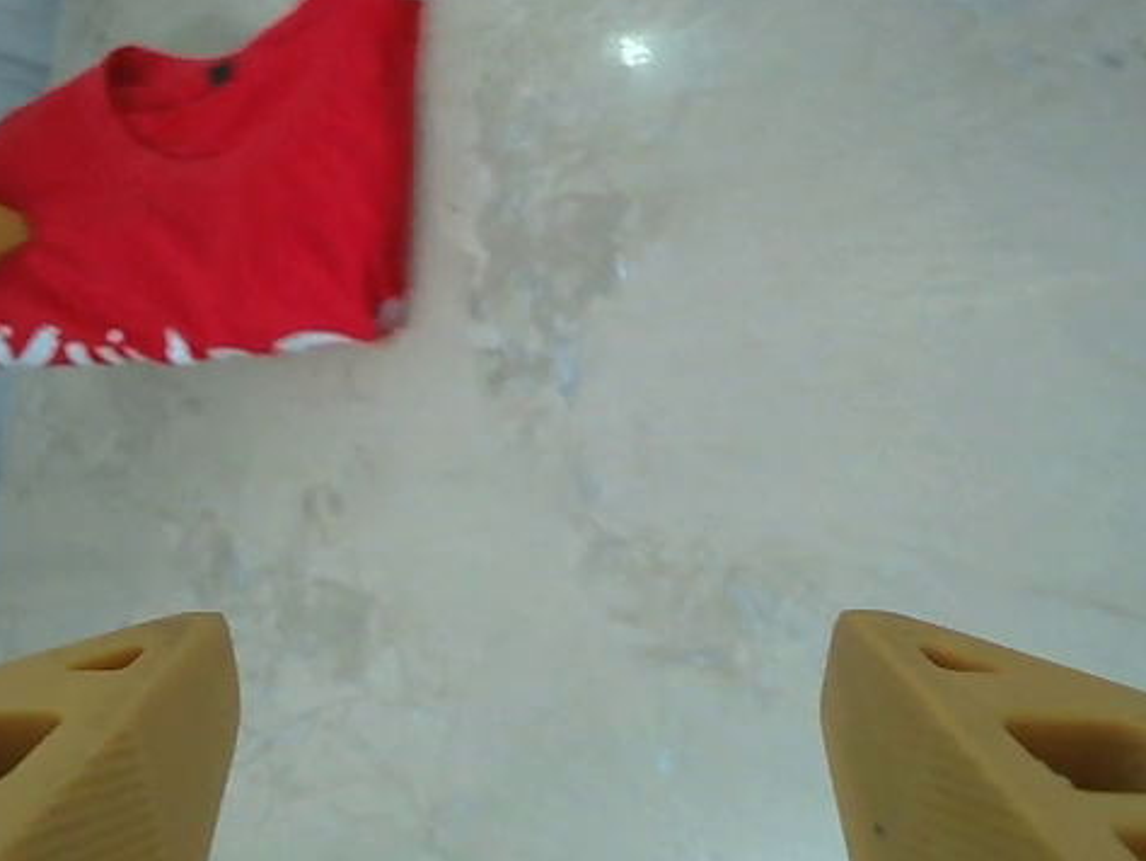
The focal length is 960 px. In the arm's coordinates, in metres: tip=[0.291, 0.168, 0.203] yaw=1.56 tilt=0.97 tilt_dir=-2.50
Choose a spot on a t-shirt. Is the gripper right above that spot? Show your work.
T-shirt: pixel (218, 201)
Spot straight below the gripper: (1048, 595)
Error right in the picture: about -0.319 m
Error up in the picture: about 0.167 m
Picture right, in the arm's axes = (cos(yaw), sin(yaw)) = (cos(1.56), sin(1.56)) = (0.011, 1.000)
Picture up, in the arm's axes = (-sin(yaw), cos(yaw)) = (-1.000, 0.011)
Move = error right * picture right + error up * picture up = -0.319 * (0.011, 1.000) + 0.167 * (-1.000, 0.011) = (-0.171, -0.317) m
Target = tip + move = (0.291, 0.168) + (-0.171, -0.317) = (0.120, -0.149) m
Distance to move = sqrt((-0.171)^2 + (-0.317)^2) = 0.360 m
Lined up (within 0.02 m)? 0.360 >= 0.02, so no
